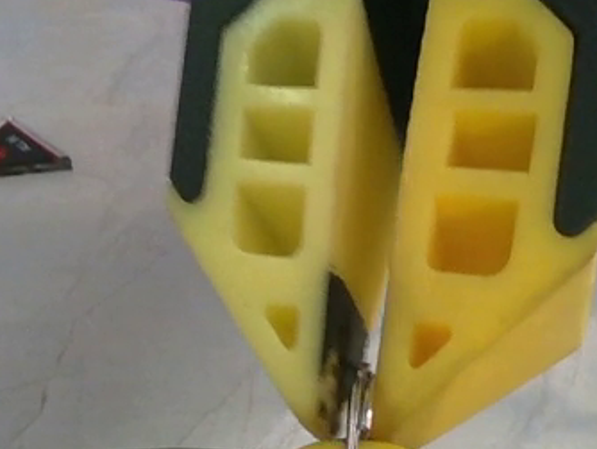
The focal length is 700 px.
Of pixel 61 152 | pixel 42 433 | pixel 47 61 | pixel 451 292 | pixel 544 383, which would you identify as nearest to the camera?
pixel 451 292

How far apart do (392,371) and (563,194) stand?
0.100 ft

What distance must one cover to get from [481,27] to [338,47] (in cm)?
2.0

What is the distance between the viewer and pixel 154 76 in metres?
0.531

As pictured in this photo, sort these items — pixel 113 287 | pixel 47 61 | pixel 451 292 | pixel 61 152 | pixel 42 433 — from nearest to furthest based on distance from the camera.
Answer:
pixel 451 292 → pixel 42 433 → pixel 113 287 → pixel 61 152 → pixel 47 61

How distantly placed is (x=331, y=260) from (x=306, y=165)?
0.044 feet

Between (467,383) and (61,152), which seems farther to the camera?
(61,152)

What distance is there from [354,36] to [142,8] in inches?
23.22

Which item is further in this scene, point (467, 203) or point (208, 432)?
point (208, 432)

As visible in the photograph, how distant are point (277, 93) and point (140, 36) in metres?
0.525

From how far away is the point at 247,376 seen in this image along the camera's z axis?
0.999 ft

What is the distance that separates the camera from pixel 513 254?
0.084 m

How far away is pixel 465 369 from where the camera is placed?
86 mm

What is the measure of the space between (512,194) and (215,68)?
0.046 metres

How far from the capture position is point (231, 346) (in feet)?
1.045

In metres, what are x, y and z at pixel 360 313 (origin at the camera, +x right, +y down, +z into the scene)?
(0.009, 0.013, 0.106)

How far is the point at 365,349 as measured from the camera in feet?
0.355

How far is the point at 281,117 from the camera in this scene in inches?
3.91

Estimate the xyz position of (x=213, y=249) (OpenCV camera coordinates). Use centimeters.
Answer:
(-1.2, 0.3, 9.8)

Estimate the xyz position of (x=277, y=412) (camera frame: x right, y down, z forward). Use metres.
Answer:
(-0.008, 0.077, 0.290)

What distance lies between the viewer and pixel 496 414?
0.964ft

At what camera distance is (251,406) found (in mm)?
292

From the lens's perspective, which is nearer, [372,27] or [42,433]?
[372,27]
